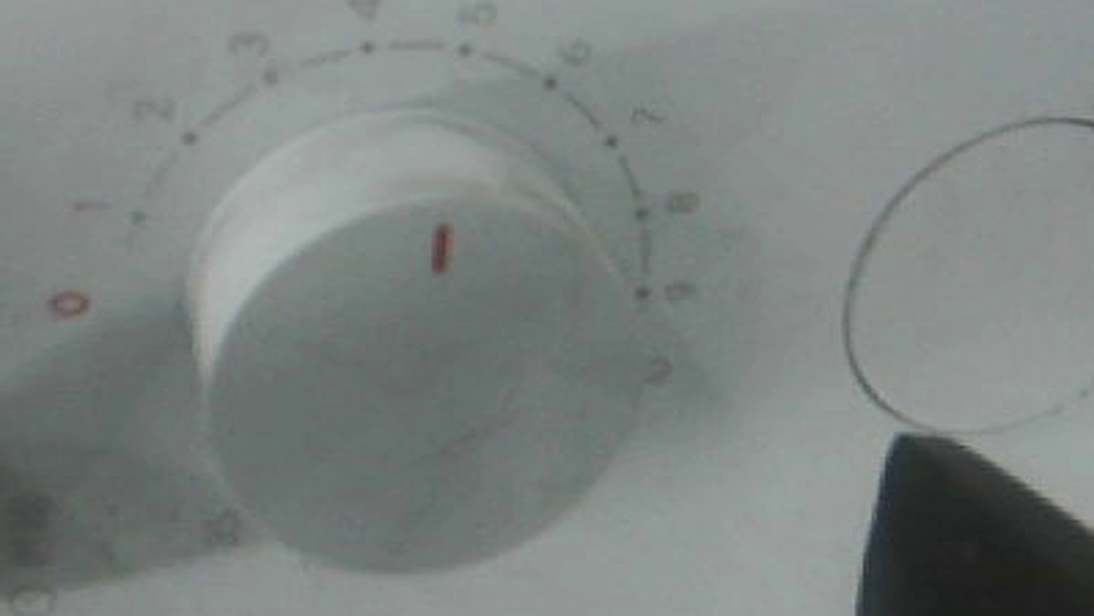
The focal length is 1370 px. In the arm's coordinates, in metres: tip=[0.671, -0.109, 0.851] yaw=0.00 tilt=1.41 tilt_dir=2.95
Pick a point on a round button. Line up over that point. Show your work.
Round button: pixel (1015, 276)
Where the gripper would land: (412, 537)
Gap right in the picture: about -0.008 m (measured in the arm's xy plane; from this camera angle, the point appears right of the landing spot)
Gap up in the picture: about 0.019 m
Picture right, in the arm's axes = (cos(yaw), sin(yaw)) = (cos(0.00), sin(0.00)) = (1.000, 0.000)
Picture up, in the arm's axes = (-sin(yaw), cos(yaw)) = (0.000, 1.000)
Move = gap right * picture right + gap up * picture up = -0.008 * (1.000, 0.000) + 0.019 * (0.000, 1.000) = (-0.008, 0.019) m
Target = tip + move = (0.671, -0.109) + (-0.008, 0.019) = (0.663, -0.090) m
Length of the move = sqrt((-0.008)^2 + 0.019^2) = 0.021 m
Lined up before moving (within 0.02 m)? 0.021 >= 0.02, so no
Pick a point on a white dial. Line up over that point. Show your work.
White dial: pixel (405, 372)
Where the gripper would land: (412, 537)
Gap right in the picture: about 0.009 m
Gap up in the picture: about 0.018 m
Picture right, in the arm's axes = (cos(yaw), sin(yaw)) = (cos(0.00), sin(0.00)) = (1.000, 0.000)
Picture up, in the arm's axes = (-sin(yaw), cos(yaw)) = (0.000, 1.000)
Move = gap right * picture right + gap up * picture up = 0.009 * (1.000, 0.000) + 0.018 * (0.000, 1.000) = (0.009, 0.018) m
Target = tip + move = (0.671, -0.109) + (0.009, 0.018) = (0.680, -0.091) m
Length of the move = sqrt(0.009^2 + 0.018^2) = 0.02012 m
Lined up before moving (within 0.02 m)? 0.02012 >= 0.02, so no
